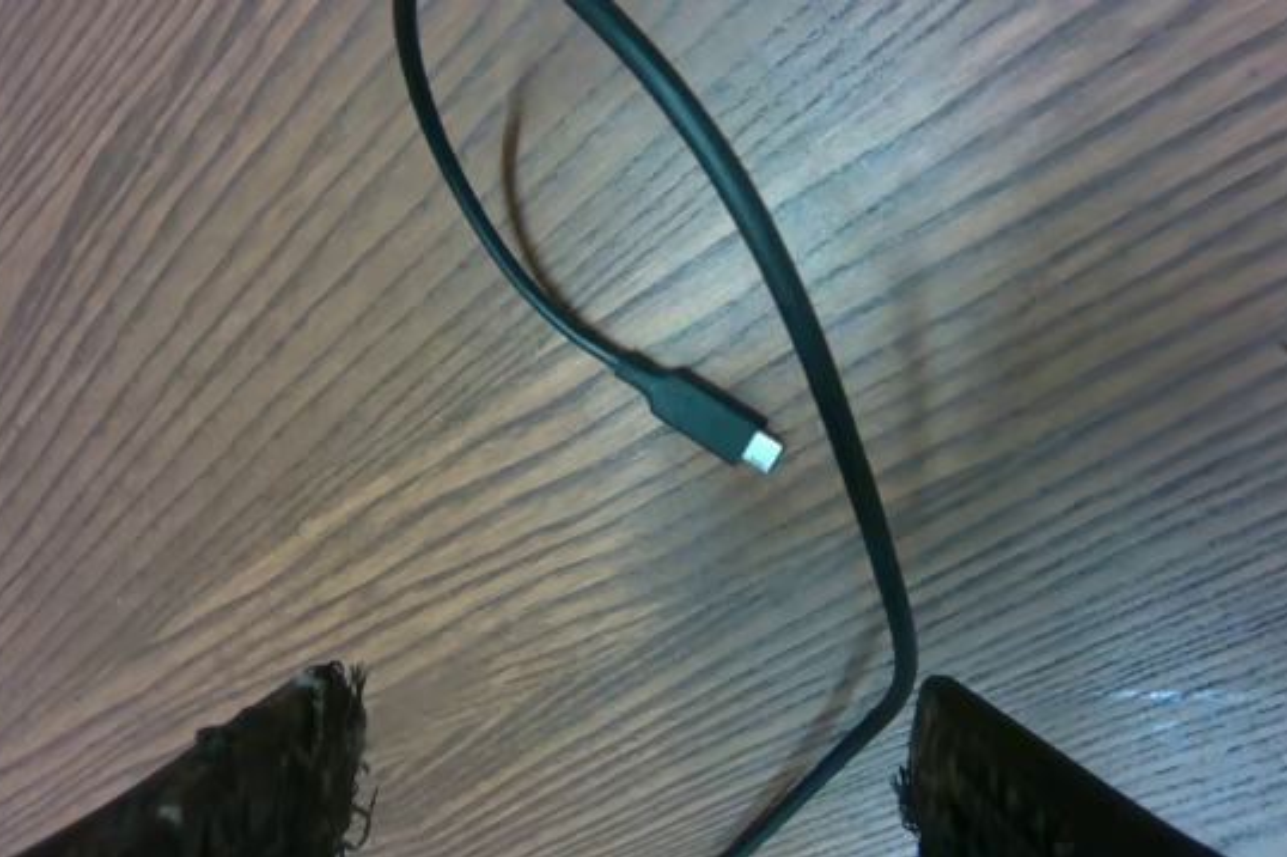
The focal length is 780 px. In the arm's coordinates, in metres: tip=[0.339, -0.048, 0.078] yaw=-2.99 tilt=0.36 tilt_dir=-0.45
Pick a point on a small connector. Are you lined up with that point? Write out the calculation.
Small connector: pixel (692, 405)
Spot straight below the gripper: (764, 499)
Offset right in the image ~ -0.016 m
Offset up in the image ~ 0.021 m
Image right, in the arm's axes = (cos(yaw), sin(yaw)) = (cos(-2.99), sin(-2.99)) = (-0.989, -0.151)
Image up, in the arm's axes = (-sin(yaw), cos(yaw)) = (0.151, -0.989)
Move = offset right * image right + offset up * image up = -0.016 * (-0.989, -0.151) + 0.021 * (0.151, -0.989) = (0.019, -0.018) m
Goal = tip + move = (0.339, -0.048) + (0.019, -0.018) = (0.358, -0.066) m
Length of the move = sqrt(0.019**2 + (-0.018)**2) = 0.026 m
Lined up (within 0.02 m)? 0.026 >= 0.02, so no
